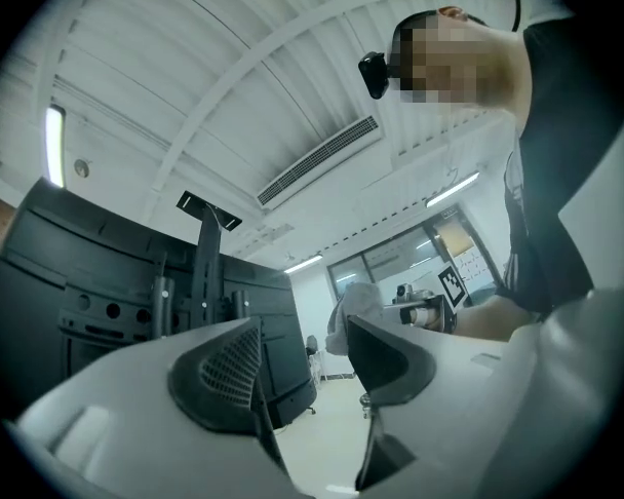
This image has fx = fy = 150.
How much distance separates the camera from the spot at pixel column 371, row 238?
3.58 m
How much distance separates the camera from the spot at pixel column 225, row 151?
1.24 m
How much distance separates the camera from the spot at pixel column 286, row 250?
3.41 m
How much distance separates the camera from the spot at pixel column 375, row 228?
3.46 m
How much distance separates the camera from the spot at pixel column 251, row 264?
0.74 m
